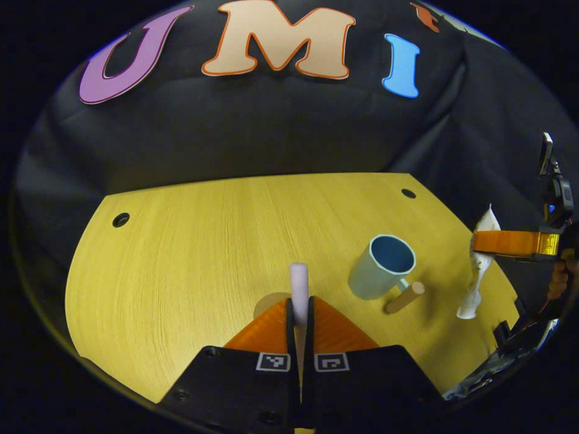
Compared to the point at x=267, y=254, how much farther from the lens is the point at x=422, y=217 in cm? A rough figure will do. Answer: Approx. 15cm
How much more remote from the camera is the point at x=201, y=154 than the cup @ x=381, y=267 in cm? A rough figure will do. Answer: Approx. 21cm
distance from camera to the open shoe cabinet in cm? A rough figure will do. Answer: I don't see any open shoe cabinet in this image.
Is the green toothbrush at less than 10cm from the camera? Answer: I'd need a view that shows the green toothbrush, and this one doesn't.
